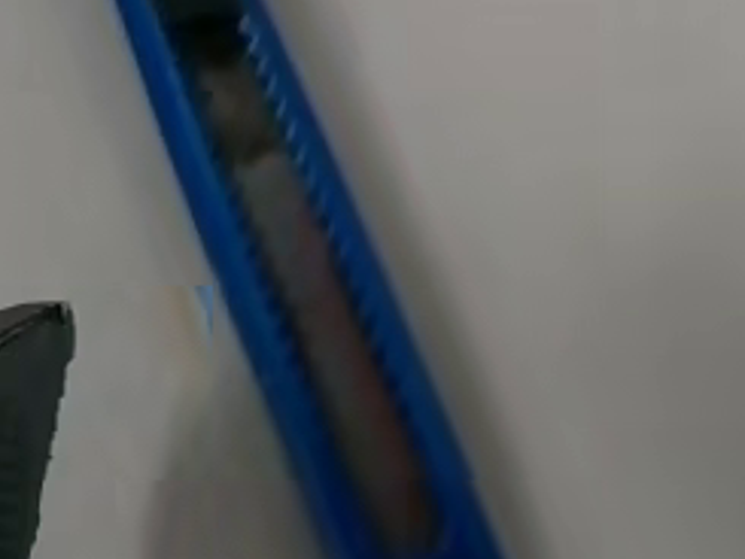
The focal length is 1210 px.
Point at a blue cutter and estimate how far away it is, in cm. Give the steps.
Pixel: (275, 198)
Endpoints: (202, 241), (346, 183)
Size in pixels = √((346 − 202)² + (241 − 183)²) = 155 px
Actual size ≈ 1.6 cm
Distance = focal length × actual size / size in pixels = 1210 × 1.6 / 155 = 12.5 cm
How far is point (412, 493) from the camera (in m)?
0.112
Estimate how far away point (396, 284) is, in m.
0.125
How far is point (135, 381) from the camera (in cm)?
12.2
